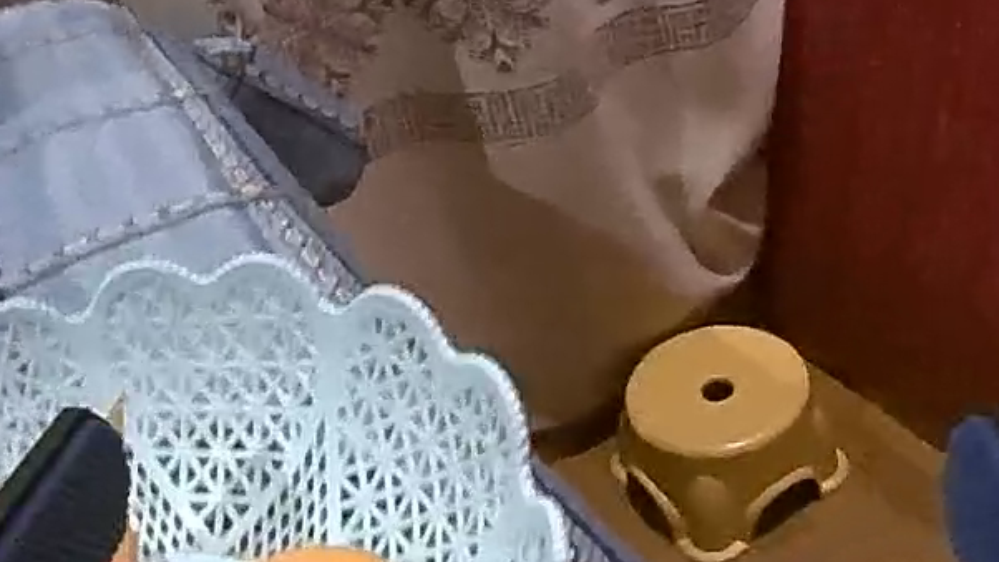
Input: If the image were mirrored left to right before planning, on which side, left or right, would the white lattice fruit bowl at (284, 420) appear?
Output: right
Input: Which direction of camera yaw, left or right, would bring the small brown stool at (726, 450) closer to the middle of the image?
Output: right
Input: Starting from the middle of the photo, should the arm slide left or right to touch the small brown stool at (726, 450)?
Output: right
